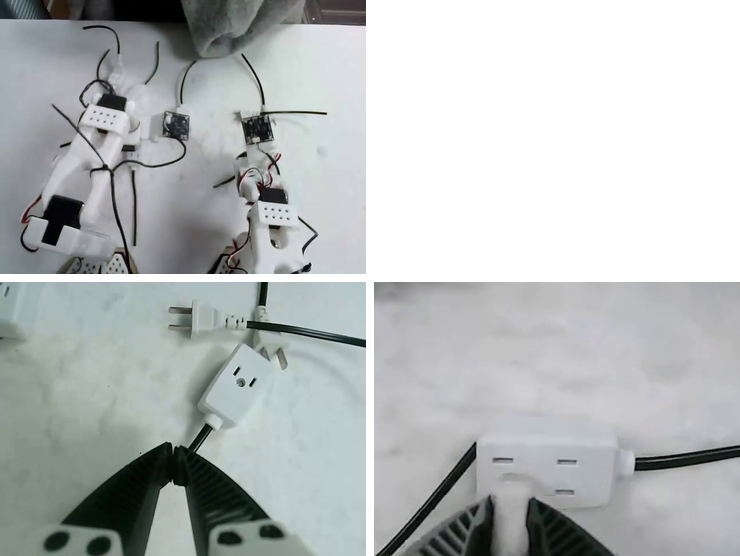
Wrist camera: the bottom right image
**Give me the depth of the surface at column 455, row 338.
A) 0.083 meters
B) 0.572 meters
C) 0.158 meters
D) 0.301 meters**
C

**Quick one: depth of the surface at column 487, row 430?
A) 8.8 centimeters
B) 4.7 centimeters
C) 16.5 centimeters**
C

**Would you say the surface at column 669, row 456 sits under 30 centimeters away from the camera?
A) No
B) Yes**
B

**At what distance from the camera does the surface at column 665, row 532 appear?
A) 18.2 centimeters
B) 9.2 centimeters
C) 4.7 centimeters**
A

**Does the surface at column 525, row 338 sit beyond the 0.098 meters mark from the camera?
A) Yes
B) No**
A

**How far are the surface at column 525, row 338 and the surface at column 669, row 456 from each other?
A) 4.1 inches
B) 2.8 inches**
B

